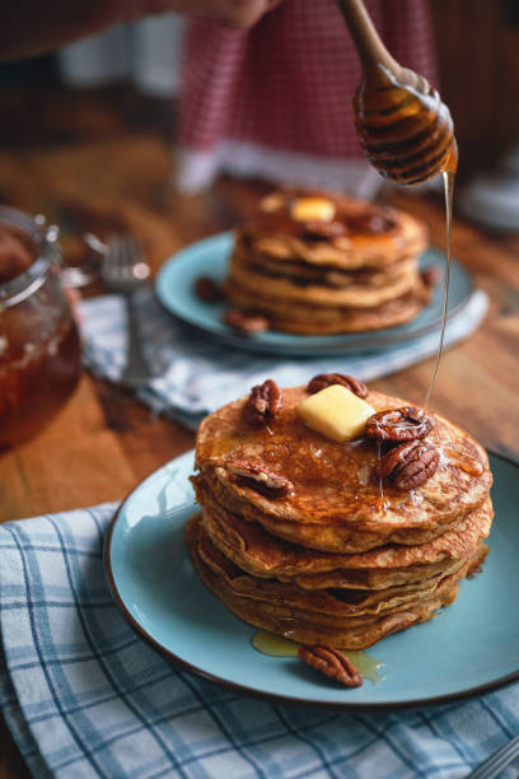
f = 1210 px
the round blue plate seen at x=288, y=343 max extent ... 8in
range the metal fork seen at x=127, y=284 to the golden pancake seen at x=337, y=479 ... 13in
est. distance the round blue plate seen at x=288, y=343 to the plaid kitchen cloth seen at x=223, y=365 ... 2in
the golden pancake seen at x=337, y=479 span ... 5in
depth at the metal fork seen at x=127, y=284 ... 33in
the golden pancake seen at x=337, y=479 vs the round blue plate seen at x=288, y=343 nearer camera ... the golden pancake
